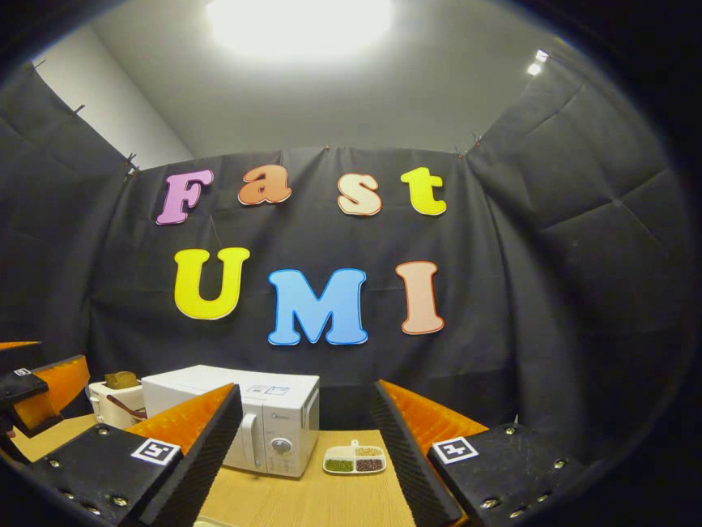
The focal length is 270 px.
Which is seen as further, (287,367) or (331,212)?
(331,212)

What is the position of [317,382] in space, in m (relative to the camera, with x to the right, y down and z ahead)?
(-0.078, 0.357, 0.619)

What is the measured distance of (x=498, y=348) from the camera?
81.6cm

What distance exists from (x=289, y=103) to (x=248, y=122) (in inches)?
19.75

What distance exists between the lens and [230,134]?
228.3cm

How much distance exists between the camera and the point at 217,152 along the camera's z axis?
8.165ft

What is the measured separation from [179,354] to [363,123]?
2.628 metres

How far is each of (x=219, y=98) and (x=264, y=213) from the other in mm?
1976

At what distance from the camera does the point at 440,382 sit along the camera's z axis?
0.794 m

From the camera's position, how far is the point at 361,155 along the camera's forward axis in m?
1.187

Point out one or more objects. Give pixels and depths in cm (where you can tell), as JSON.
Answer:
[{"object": "microwave oven", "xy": [279, 424], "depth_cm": 37.7}, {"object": "small divided dish", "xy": [354, 459], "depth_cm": 45.4}, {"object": "toaster", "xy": [115, 402], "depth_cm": 35.5}, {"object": "light wooden table", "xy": [321, 507]}]

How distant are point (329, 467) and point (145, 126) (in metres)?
3.121

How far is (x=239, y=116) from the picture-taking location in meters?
2.069

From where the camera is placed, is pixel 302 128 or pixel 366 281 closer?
pixel 366 281

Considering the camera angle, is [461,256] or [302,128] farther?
[302,128]

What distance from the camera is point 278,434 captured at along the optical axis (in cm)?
37.0

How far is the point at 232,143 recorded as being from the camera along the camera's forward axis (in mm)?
2401

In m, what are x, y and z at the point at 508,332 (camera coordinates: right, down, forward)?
(0.618, 0.281, 0.831)
